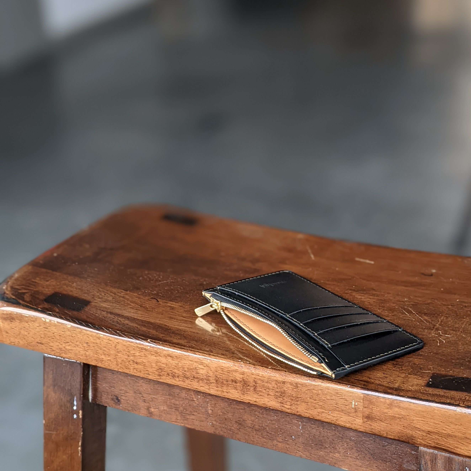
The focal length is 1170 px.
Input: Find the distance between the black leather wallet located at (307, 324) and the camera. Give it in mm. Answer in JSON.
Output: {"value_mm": 720}
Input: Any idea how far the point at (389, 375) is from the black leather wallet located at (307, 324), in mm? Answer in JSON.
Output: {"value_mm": 62}
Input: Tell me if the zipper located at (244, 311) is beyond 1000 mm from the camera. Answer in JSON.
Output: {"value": false}
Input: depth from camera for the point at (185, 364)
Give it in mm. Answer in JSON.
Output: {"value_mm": 723}
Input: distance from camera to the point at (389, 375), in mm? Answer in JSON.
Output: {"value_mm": 694}
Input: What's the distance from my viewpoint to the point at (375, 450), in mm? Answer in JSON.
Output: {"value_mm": 716}
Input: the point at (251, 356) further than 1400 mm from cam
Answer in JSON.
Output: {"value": false}
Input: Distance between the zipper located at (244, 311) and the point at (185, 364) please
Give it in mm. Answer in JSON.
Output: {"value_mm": 50}
